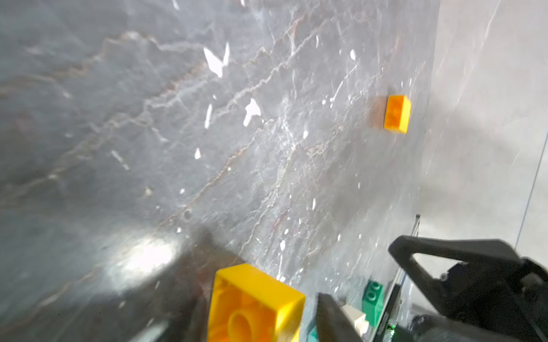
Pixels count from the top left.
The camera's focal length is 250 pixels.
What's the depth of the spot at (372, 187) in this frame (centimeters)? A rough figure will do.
26 cm.
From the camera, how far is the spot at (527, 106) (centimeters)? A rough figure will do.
47 cm.
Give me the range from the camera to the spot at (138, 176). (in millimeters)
69 mm.
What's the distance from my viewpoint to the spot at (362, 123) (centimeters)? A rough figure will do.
21 cm.
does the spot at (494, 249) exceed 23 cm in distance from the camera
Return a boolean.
False
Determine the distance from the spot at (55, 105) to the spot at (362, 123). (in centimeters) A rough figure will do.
20 cm.
